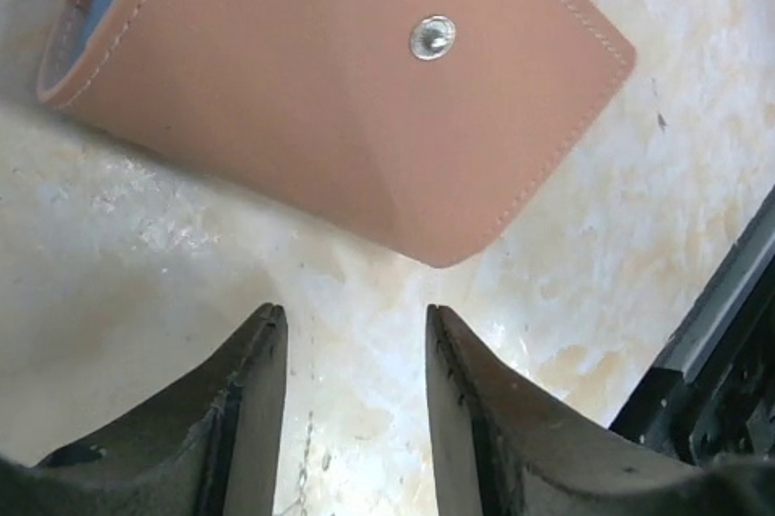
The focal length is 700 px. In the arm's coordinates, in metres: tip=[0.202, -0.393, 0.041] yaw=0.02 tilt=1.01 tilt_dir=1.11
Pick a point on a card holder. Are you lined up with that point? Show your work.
Card holder: at (326, 34)
Where the gripper would land if lowered straight down: (286, 309)
Offset right in the picture ≈ -0.020 m (measured parallel to the ground, though from here the point appears right of the landing spot)
Offset up in the picture ≈ 0.054 m
Picture right, in the arm's axes = (cos(yaw), sin(yaw)) = (cos(0.02), sin(0.02)) = (1.000, 0.020)
Picture up, in the arm's axes = (-sin(yaw), cos(yaw)) = (-0.020, 1.000)
Move = offset right × picture right + offset up × picture up = -0.020 × (1.000, 0.020) + 0.054 × (-0.020, 1.000) = (-0.021, 0.054) m
Target = tip + move = (0.202, -0.393) + (-0.021, 0.054) = (0.181, -0.339) m
Length of the move = √((-0.021)² + 0.054²) = 0.058 m
Lined up (within 0.02 m)? 0.058 ≥ 0.02, so no
